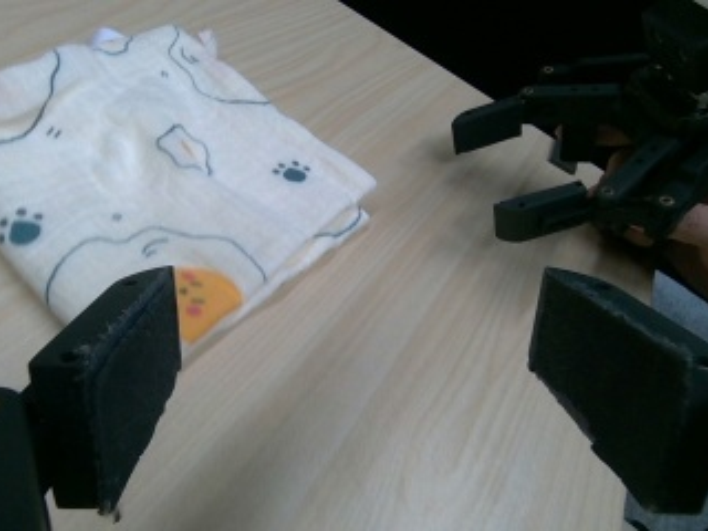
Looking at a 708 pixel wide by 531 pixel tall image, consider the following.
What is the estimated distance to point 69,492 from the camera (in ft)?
0.207

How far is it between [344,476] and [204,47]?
8.96 inches

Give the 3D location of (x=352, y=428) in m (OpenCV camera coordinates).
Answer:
(-0.001, 0.059, 0.173)

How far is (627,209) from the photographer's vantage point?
8.68 inches

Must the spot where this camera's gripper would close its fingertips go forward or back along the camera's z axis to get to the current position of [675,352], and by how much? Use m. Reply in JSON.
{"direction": "back", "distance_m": 0.044}

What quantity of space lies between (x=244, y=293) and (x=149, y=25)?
0.210 metres

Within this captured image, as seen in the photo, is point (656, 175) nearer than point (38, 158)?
No

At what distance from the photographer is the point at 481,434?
19.2 centimetres

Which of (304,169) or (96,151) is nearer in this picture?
(96,151)

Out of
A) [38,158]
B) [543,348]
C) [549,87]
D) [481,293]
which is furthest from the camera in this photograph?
[549,87]

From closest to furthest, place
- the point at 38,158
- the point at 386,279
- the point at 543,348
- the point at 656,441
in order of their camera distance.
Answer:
1. the point at 656,441
2. the point at 543,348
3. the point at 38,158
4. the point at 386,279

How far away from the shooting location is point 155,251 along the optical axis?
175 mm

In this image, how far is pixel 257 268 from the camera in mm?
188

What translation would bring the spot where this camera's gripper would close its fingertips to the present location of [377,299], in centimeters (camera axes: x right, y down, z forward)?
(0.9, 0.9, 10.4)

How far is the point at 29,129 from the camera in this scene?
0.587ft

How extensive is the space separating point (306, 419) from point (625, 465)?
0.363ft

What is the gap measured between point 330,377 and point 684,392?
0.425 feet

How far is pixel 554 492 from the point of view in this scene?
0.620 feet

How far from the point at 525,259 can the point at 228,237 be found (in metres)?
0.171

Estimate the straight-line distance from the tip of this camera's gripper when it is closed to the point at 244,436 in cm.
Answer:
7.5

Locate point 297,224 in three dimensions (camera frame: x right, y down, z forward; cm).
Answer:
(-2.5, -1.8, 21.0)

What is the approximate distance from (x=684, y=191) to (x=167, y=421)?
0.750 feet

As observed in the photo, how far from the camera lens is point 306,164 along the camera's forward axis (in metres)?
0.233

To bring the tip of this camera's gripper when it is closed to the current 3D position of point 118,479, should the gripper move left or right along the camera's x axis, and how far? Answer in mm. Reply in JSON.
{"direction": "left", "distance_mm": 35}

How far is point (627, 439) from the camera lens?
0.250ft

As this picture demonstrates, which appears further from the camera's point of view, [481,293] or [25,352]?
[481,293]

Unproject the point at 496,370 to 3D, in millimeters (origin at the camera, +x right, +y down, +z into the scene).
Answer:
(62, 46, 217)
